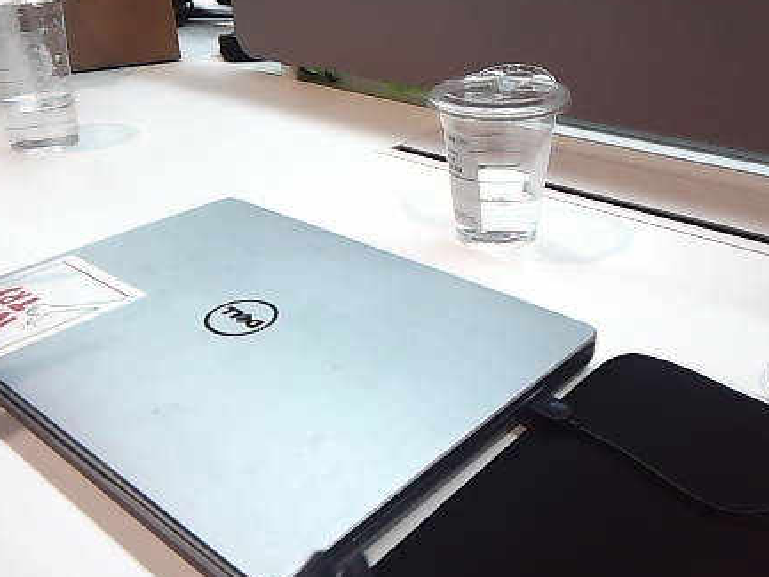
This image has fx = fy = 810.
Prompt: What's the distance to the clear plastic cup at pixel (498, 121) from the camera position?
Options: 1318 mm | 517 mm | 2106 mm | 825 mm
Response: 517 mm

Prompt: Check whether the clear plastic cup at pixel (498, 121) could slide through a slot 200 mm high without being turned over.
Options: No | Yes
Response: Yes

